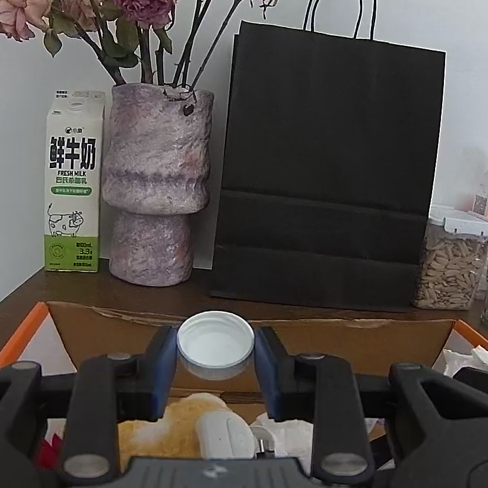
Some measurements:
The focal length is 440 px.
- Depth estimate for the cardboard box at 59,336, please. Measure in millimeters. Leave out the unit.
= 296
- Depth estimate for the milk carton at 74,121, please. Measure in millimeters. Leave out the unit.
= 508
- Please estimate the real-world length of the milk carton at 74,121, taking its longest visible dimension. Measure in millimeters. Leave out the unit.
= 231
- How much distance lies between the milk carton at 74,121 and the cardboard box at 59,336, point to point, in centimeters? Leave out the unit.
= 30.4
